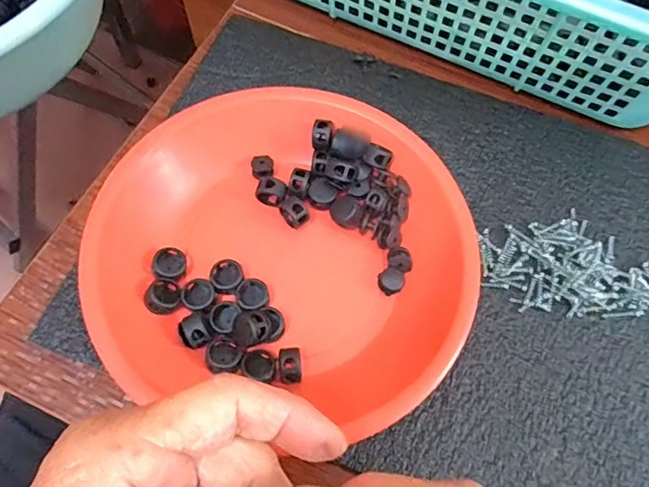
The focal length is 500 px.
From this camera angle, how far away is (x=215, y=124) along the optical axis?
0.953 feet

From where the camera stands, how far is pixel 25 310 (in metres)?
0.268

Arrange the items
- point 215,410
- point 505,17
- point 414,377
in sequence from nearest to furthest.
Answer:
1. point 215,410
2. point 414,377
3. point 505,17

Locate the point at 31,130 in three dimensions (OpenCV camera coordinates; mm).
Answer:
(-385, -149, 665)

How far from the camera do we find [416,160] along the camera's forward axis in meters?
0.284

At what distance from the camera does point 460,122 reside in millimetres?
328

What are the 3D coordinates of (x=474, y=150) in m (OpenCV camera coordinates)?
(0.096, -0.059, 0.318)

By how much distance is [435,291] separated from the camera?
26.2 centimetres

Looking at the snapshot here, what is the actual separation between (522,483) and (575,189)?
0.175m

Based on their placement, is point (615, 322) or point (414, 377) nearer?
point (414, 377)

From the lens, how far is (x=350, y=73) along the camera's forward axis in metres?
0.340

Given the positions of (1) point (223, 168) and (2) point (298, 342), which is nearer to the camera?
(2) point (298, 342)

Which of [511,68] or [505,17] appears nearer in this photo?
[505,17]

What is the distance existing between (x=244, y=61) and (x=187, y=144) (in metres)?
0.086

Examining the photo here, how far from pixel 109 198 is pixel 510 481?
0.247 m

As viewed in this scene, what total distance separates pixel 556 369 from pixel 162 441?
0.687 feet

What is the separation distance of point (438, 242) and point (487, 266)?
3.5cm

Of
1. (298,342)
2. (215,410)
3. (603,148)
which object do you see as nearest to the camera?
(215,410)

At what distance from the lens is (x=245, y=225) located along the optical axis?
0.285 meters

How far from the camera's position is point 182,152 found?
285 millimetres

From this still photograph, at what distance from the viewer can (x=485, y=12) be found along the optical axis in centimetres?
29.3

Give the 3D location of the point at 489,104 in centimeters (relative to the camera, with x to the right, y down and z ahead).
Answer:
(11.2, -9.4, 33.7)

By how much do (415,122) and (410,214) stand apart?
0.074 meters
